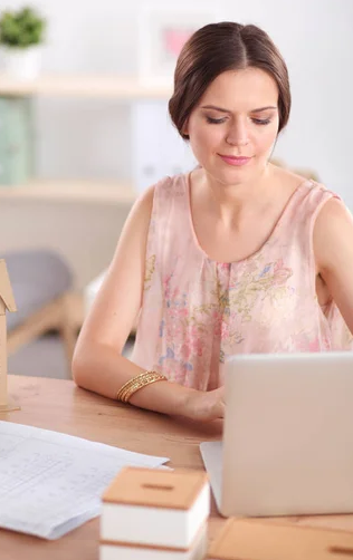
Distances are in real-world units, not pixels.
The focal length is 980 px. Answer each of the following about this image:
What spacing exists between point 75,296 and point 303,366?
265 centimetres

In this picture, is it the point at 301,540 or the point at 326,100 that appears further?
the point at 326,100

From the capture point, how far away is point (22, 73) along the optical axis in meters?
3.51

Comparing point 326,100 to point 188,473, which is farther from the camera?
point 326,100

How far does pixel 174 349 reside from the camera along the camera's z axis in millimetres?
1956

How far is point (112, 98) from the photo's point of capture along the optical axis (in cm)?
366

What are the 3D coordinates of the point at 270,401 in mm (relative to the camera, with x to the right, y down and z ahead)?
(115, 148, 1197)

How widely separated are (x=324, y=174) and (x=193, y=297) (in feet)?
5.75

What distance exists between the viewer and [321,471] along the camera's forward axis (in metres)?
1.24

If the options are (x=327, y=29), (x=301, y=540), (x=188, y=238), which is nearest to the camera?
(x=301, y=540)

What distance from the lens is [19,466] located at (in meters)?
1.40

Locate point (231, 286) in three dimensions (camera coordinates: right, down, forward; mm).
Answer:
(106, 12, 1868)

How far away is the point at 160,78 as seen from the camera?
344 centimetres

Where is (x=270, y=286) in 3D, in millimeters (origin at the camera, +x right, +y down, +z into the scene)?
(180, 12, 1859)

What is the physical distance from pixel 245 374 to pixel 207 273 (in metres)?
0.73

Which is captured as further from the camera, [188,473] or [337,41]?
[337,41]

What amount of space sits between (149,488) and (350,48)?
259 cm

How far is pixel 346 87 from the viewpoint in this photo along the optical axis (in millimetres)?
3438

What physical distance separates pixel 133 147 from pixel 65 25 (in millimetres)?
523

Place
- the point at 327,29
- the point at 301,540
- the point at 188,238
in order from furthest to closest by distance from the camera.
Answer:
1. the point at 327,29
2. the point at 188,238
3. the point at 301,540

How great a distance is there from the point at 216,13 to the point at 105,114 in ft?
1.89

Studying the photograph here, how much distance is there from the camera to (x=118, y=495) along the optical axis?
111cm

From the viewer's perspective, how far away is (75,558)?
118 cm
